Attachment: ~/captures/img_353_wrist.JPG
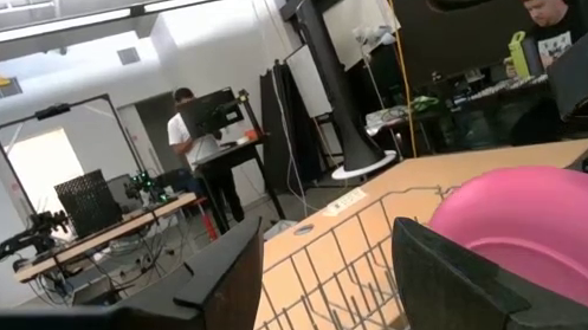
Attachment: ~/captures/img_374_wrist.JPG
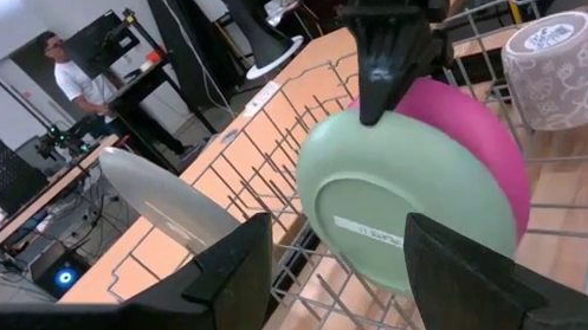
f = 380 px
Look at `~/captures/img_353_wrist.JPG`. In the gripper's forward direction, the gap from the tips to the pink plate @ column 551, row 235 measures seventy-nine millimetres.
